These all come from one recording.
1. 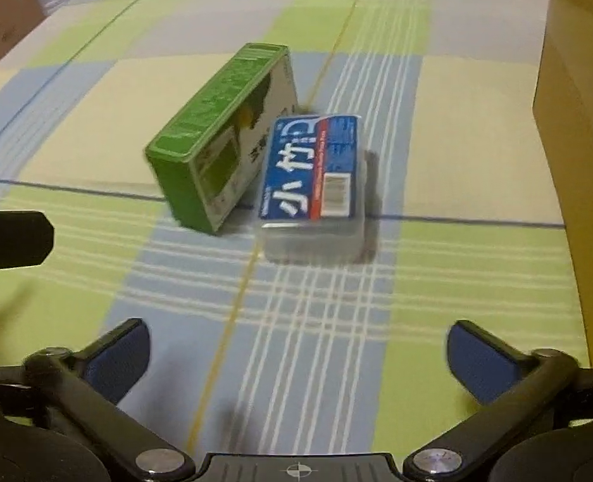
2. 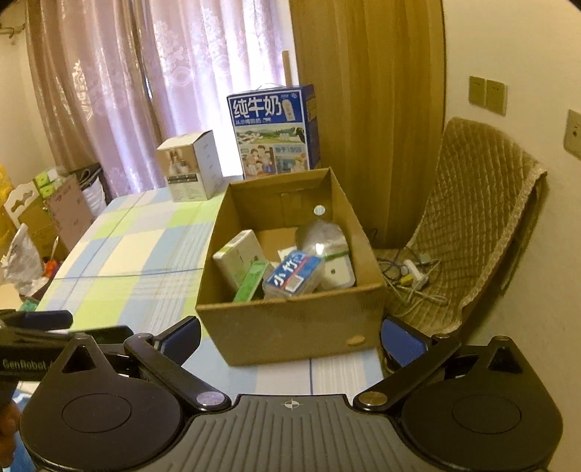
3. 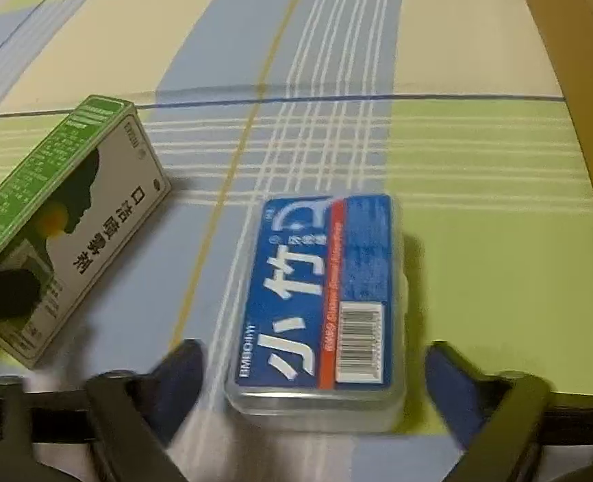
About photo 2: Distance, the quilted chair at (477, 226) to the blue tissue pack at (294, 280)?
approx. 57.6cm

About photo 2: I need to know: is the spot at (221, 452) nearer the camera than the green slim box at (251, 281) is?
yes

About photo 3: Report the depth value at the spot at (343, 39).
approx. 30.2cm

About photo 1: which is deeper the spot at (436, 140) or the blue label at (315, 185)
the spot at (436, 140)

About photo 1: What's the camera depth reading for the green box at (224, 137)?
approx. 25.0cm

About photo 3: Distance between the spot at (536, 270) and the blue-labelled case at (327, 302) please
approx. 9.8cm

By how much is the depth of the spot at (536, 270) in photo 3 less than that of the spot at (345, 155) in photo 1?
5.8cm

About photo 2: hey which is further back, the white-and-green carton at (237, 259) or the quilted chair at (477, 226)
the quilted chair

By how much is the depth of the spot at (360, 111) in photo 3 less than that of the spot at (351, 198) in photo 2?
74.0cm

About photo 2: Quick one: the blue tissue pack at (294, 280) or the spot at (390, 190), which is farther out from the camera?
the spot at (390, 190)

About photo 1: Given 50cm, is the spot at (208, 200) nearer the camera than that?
yes

